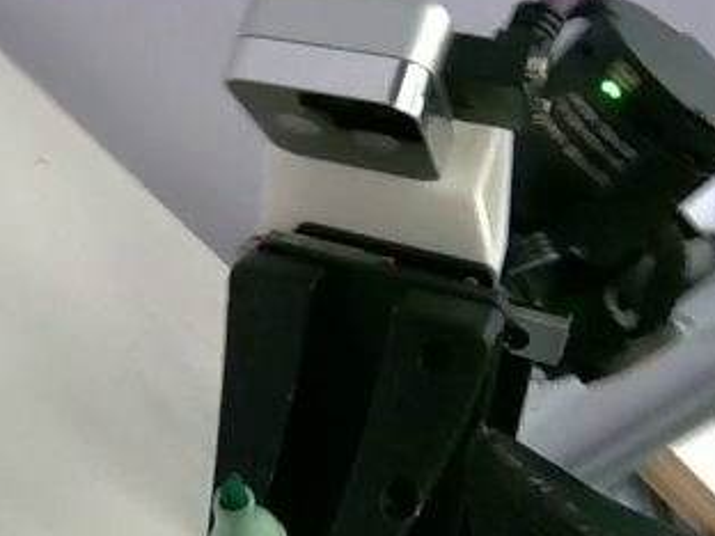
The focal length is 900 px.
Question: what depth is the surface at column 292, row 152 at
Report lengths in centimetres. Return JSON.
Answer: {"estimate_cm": 21.2}

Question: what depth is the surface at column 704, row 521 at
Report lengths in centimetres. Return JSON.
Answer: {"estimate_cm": 118.8}

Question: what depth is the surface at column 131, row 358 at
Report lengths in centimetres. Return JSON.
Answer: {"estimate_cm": 62.3}

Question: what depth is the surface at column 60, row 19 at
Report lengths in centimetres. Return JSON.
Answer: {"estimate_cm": 80.2}

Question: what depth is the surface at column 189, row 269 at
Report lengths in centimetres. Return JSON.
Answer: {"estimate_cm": 75.8}

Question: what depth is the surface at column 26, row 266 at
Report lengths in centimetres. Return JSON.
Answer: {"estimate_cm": 59.9}

